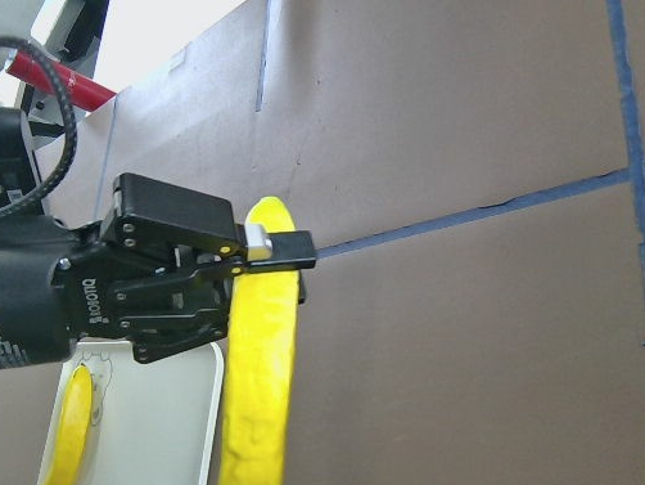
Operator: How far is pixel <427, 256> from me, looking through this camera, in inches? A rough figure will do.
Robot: 19 in
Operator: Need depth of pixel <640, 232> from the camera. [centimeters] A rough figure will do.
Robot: 37 cm
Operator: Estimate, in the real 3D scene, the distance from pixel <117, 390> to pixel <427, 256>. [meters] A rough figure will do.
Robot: 0.48 m
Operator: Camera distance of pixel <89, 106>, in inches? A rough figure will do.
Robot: 50 in
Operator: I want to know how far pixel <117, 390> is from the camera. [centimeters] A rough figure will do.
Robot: 75 cm
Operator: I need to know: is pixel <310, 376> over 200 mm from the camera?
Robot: Yes
